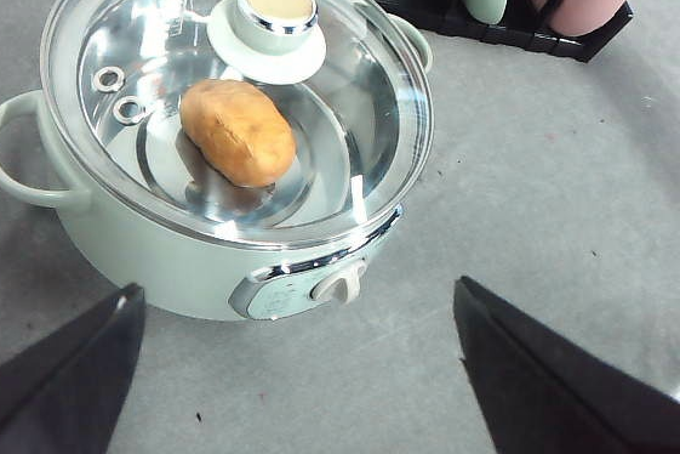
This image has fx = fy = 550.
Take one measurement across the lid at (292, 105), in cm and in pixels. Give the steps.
Actual size ≈ 24.0 cm
Edges: (42, 43), (429, 140)
Size in pixels = √((429 - 42)² + (140 - 43)²) = 399 px
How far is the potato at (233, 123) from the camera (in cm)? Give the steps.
Actual size ≈ 8.7 cm
Edges: (201, 82), (276, 178)
Size in pixels = √((276 - 201)² + (178 - 82)²) = 122 px
Depth = focal length × actual size / size in pixels = 550 × 8.7 / 122 = 39.2 cm
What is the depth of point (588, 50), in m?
0.686
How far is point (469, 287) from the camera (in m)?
0.121
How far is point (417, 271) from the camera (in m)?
0.466
